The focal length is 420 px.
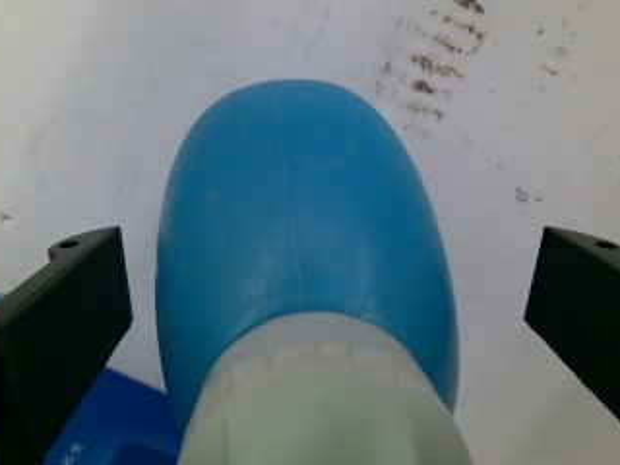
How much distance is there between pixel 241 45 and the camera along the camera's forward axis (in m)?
0.210

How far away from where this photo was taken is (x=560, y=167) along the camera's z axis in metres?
0.232

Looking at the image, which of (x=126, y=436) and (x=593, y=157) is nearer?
(x=126, y=436)

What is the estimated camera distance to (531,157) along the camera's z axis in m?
0.230

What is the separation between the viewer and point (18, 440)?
6.1 centimetres

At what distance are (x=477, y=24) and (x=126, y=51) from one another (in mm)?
178

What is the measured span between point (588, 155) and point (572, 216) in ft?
0.108

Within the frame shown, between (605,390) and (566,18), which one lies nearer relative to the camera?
(605,390)

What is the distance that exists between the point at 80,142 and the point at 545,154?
247mm

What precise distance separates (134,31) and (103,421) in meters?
0.195

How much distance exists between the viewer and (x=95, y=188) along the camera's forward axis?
0.221 m

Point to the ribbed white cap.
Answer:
(320, 407)

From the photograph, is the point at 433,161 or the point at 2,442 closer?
the point at 2,442

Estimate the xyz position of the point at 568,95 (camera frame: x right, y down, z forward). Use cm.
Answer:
(13.5, -7.1, 22.4)

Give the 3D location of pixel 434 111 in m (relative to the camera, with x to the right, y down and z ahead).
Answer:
(0.065, -0.063, 0.222)

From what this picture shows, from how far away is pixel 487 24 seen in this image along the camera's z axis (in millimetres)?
215

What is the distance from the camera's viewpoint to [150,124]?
0.216 meters

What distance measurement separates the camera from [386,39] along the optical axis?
21.4 centimetres
